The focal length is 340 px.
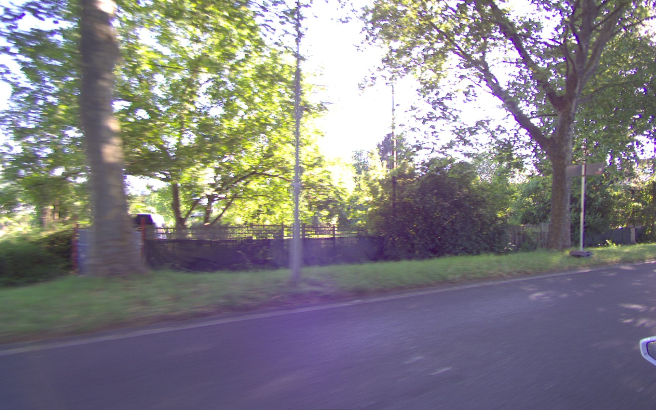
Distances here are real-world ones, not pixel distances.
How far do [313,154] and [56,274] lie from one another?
10713 mm

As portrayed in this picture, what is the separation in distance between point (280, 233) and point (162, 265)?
474 cm

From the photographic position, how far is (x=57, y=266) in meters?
12.9

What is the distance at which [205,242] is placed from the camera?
43.5 feet

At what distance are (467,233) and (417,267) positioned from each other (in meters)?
12.4

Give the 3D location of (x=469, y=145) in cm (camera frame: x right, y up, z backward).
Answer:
(635, 273, -1538)

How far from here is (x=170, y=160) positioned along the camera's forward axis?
442 inches

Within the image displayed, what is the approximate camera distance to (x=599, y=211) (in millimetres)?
27641

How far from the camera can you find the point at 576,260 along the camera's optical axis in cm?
964

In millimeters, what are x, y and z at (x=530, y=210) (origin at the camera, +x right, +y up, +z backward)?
(17876, -300, -30096)

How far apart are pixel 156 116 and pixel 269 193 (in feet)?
21.4

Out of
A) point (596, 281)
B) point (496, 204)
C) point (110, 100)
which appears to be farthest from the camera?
point (496, 204)

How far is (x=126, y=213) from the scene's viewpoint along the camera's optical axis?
6.12 meters

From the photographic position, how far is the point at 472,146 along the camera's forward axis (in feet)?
50.2

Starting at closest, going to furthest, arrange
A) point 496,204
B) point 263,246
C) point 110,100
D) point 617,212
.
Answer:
point 110,100
point 263,246
point 496,204
point 617,212

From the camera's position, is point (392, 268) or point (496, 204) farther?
point (496, 204)

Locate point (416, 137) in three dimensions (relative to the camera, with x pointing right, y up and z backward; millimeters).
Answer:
(3547, 2778, -13853)

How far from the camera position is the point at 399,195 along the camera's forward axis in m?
16.2

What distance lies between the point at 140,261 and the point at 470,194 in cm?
1547

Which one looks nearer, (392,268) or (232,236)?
(392,268)

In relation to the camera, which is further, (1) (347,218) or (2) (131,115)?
(1) (347,218)

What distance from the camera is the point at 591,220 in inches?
969

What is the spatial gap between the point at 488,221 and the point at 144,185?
19066 millimetres
